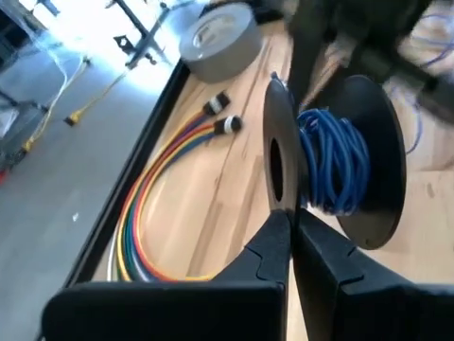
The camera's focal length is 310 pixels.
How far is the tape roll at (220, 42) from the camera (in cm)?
49.2
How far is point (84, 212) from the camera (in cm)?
176.4
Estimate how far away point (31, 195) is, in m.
2.098
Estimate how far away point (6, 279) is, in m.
1.707
